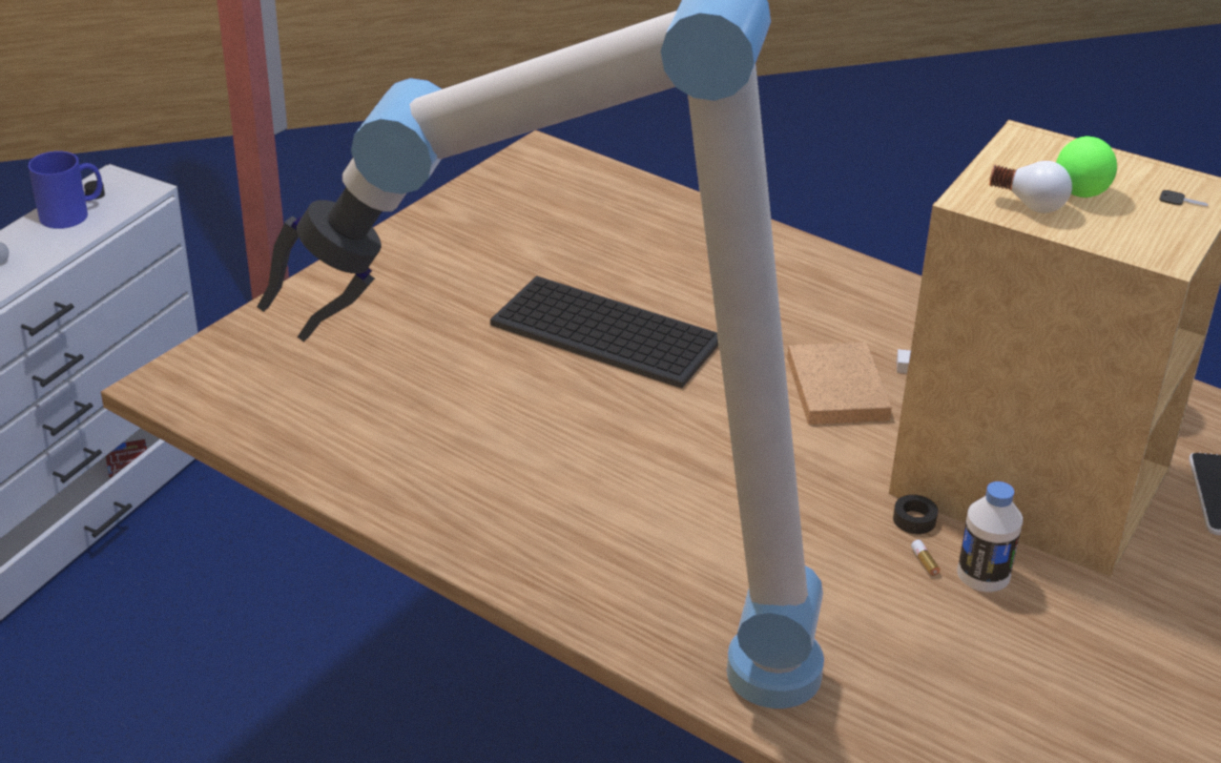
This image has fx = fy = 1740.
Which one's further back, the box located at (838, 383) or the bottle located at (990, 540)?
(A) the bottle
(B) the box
(B) the box
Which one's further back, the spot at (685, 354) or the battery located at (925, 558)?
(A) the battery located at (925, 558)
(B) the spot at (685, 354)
(B) the spot at (685, 354)
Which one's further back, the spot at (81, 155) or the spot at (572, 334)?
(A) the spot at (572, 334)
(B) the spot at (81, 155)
(B) the spot at (81, 155)
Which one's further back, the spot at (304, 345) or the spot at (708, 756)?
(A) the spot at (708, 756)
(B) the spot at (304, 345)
(A) the spot at (708, 756)
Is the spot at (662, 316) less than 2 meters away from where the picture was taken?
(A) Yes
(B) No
(B) No
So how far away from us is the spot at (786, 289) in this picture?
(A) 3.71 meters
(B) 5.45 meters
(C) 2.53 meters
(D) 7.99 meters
(C) 2.53 meters
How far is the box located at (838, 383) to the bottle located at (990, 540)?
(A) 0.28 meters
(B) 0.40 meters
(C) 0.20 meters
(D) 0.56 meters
(B) 0.40 meters
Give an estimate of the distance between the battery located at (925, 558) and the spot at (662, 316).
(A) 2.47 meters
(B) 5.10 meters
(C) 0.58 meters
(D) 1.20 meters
(C) 0.58 meters
